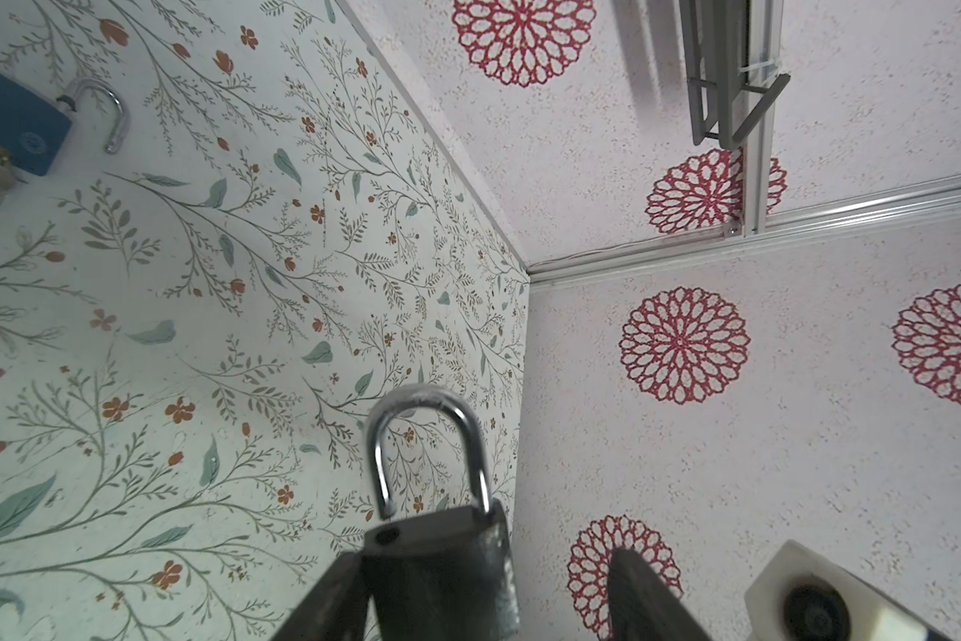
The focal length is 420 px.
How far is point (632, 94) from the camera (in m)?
0.575
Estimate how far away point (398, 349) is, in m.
0.492
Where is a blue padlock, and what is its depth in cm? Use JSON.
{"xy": [10, 123], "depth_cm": 22.0}
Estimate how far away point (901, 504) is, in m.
0.525
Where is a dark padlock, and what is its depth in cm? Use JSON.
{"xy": [444, 586], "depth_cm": 8.7}
